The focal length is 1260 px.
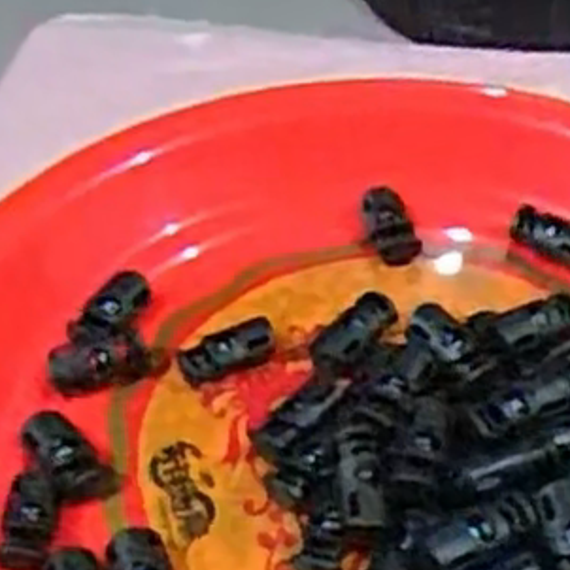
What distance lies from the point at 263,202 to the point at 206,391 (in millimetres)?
74

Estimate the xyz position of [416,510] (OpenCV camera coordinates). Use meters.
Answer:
(0.031, 0.053, 0.294)

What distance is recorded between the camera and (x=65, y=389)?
34.7 cm

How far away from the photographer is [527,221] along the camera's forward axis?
38.1 centimetres

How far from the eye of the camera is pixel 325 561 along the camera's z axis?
30.0 cm

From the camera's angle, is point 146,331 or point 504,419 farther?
point 146,331

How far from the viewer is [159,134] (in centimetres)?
39.9

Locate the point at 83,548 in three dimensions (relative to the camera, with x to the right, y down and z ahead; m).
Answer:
(-0.049, 0.064, 0.305)

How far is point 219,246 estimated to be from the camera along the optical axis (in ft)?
1.267

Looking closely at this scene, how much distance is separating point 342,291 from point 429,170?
0.187 ft

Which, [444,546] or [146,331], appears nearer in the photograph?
[444,546]

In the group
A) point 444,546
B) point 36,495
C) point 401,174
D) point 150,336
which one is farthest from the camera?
point 401,174

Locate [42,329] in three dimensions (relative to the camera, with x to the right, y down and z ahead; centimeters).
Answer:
(-6.7, 1.3, 35.5)

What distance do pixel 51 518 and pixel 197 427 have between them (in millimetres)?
45

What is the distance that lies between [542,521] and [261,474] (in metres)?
0.074

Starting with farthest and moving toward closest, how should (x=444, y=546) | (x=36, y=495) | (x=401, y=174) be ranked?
(x=401, y=174)
(x=36, y=495)
(x=444, y=546)

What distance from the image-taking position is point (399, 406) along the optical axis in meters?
0.315

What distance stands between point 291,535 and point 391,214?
4.62 inches

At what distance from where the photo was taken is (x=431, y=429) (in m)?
0.308

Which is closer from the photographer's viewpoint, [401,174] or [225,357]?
[225,357]

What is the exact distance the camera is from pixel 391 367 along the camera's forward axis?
0.327 metres

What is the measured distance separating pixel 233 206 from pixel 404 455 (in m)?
0.118
